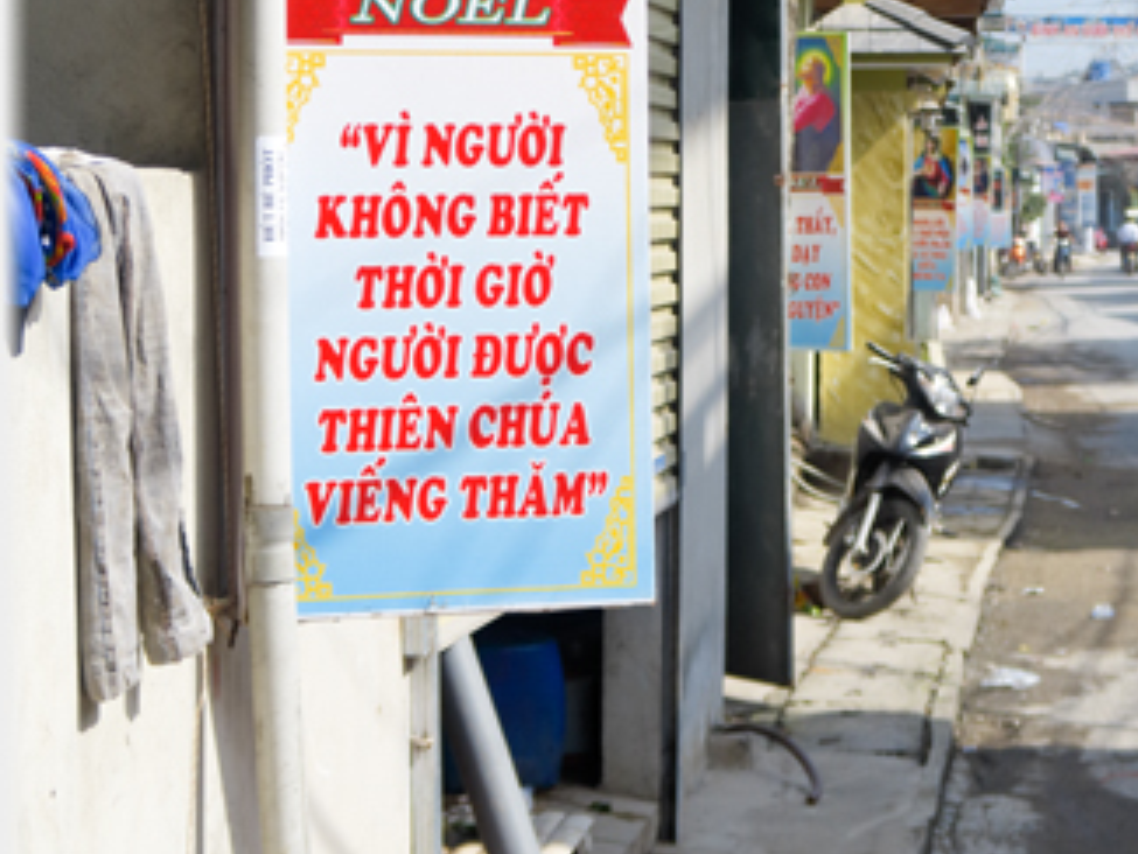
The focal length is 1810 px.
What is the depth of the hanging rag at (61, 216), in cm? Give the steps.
Opposite edges: (21, 143), (24, 310)
Real span ≈ 24.7 cm
Apparent span = √((24 - 21)² + (310 - 143)²) = 167 px
Distance = focal length · real span / apparent span = 1810 · 24.7 / 167 = 267.7 cm
